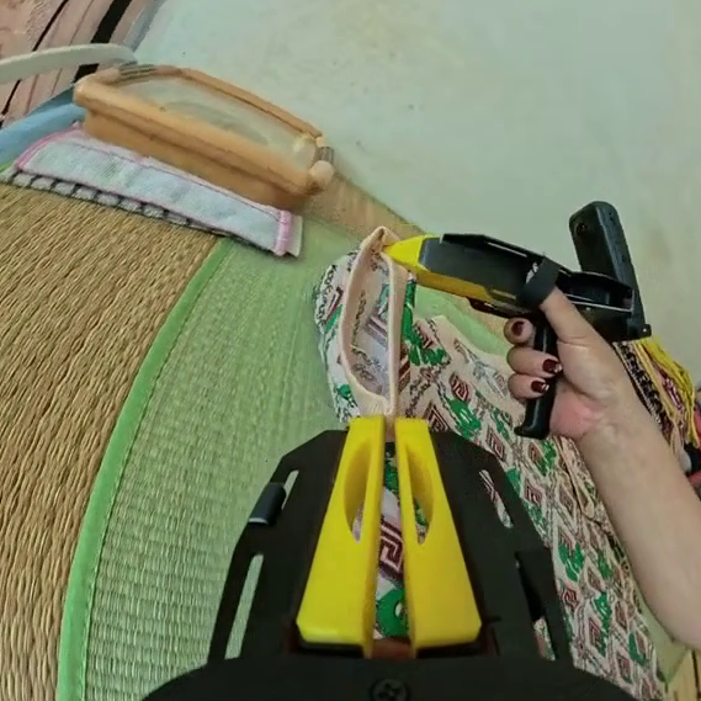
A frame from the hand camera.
please estimate depth for pixel (136, 240)
Answer:
36.4 cm
How far back from the lens is pixel (535, 472)?
Answer:
52.0 cm
How far away from the viewer does pixel (457, 125) sit?
Answer:
81.9 cm
Depth reading at pixel (322, 253)?
Answer:
57.5 cm
Q: distance between pixel (136, 240) and pixel (243, 376)?
Answer:
21.9 cm
How far is pixel (587, 170) from where the picture was taken?
Answer:
85.8 cm
